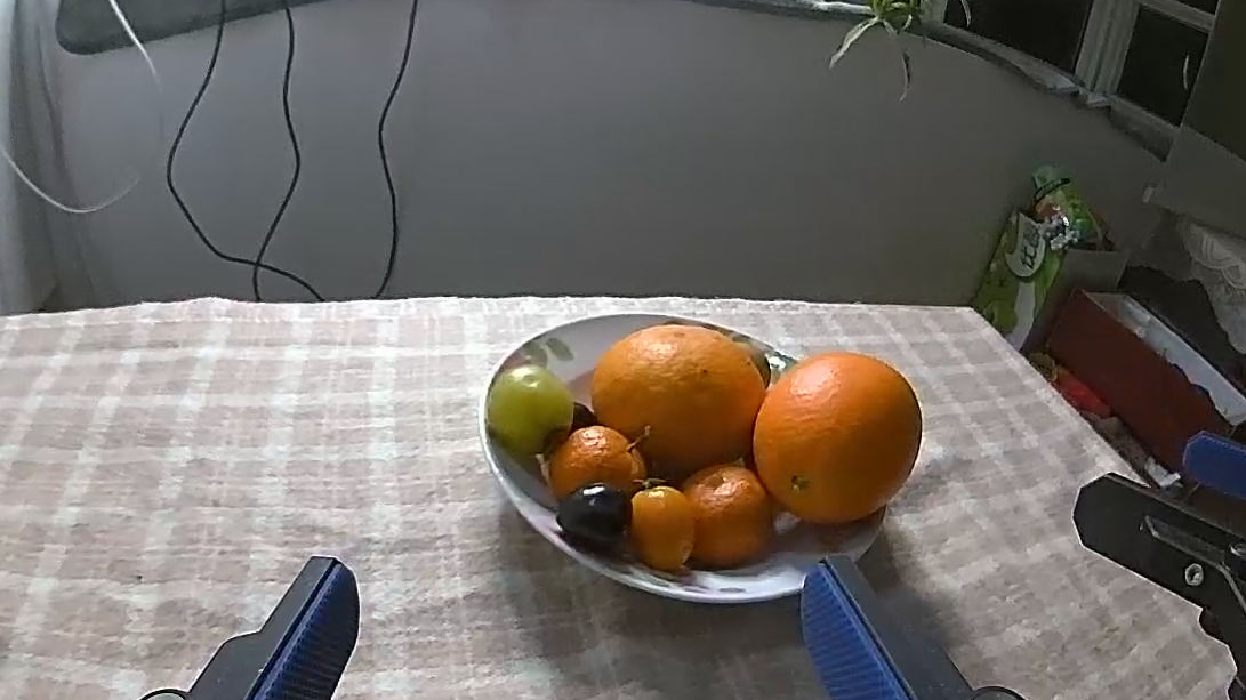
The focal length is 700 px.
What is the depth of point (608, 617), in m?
0.250
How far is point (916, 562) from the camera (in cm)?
28.8
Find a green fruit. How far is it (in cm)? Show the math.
Position in the image: (527, 407)
Edges: (498, 443), (556, 376)
Apparent size = √((556 − 498)² + (443 − 376)²) = 89 px
True size ≈ 3.4 cm
Distance from the camera = focal length × true size / apparent size = 700 × 3.4 / 89 = 26.7 cm
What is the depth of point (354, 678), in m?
0.214
